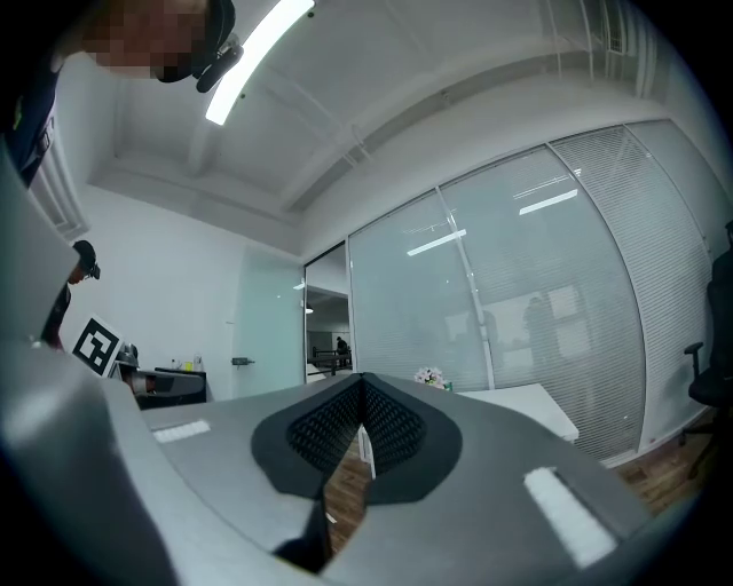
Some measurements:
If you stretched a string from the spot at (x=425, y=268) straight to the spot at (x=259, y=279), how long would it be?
1.83 metres

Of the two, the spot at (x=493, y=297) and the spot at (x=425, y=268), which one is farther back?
the spot at (x=425, y=268)

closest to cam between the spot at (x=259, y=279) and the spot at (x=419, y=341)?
the spot at (x=419, y=341)

